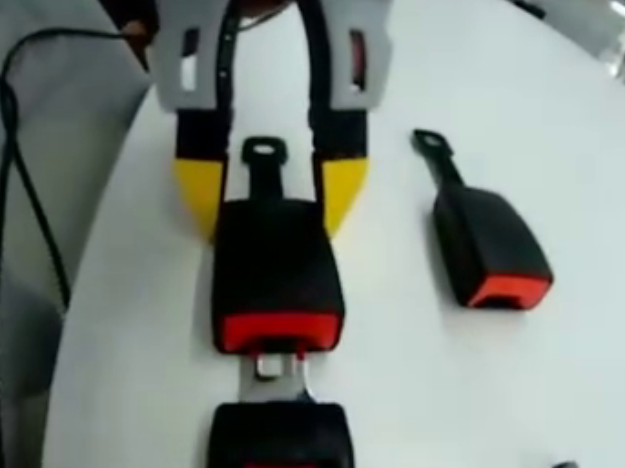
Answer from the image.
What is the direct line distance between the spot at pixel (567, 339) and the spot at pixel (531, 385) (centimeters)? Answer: 4.5 centimeters
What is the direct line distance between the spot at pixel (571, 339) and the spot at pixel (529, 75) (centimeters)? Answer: 47.9 centimeters
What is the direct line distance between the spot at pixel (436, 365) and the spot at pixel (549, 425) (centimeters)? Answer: 6.8 centimeters
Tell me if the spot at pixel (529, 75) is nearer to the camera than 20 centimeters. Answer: No
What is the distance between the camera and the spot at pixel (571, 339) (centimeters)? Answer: 17.6 centimeters
